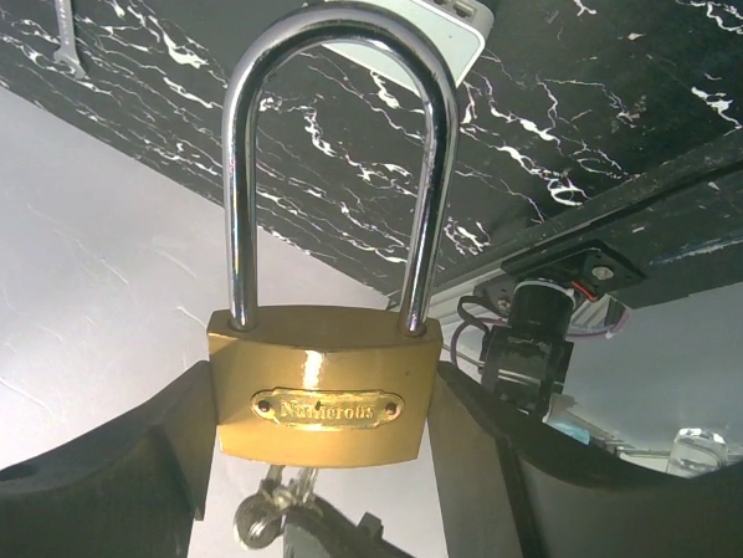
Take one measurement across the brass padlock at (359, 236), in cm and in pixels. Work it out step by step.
Physical size ≈ 4.6 cm
Edge pixels: (227, 227), (437, 242)
Apparent size = √((437 − 227)² + (242 − 227)²) = 211 px
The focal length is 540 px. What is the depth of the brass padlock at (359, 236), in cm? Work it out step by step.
Depth = focal length × physical size / apparent size = 540 × 4.6 / 211 = 11.8 cm
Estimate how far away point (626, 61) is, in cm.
32.7
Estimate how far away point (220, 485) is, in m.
0.73
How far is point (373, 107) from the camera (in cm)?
44.9
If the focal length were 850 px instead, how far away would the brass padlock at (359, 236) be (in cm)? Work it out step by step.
Depth = focal length × physical size / apparent size = 850 × 4.6 / 211 = 18.5 cm
